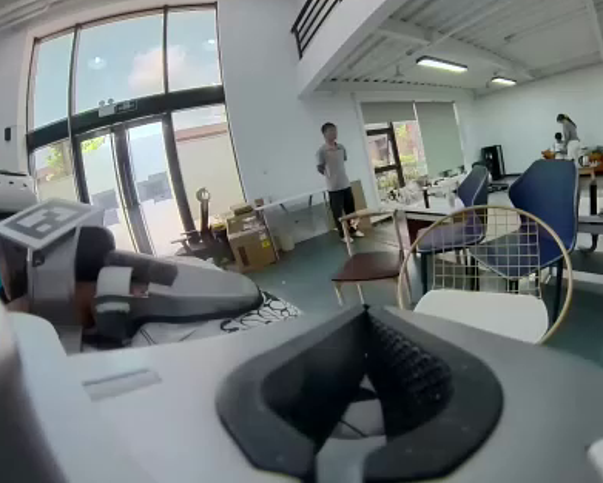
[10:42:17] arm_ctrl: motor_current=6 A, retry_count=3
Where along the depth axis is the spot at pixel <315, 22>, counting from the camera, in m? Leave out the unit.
2.47
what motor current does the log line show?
the log line shows a motor current of 6 A.
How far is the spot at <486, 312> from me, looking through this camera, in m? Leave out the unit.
0.55
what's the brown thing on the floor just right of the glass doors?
it's a cardboard box.
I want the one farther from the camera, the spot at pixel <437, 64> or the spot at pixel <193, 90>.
spot at pixel <193, 90>
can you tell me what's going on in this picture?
it's a wide-angle view from a gripper in a bright, high-ceilinged room with chairs, tables, cardboard boxes, big windows and a few people in the background.
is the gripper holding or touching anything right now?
nothing that i can see
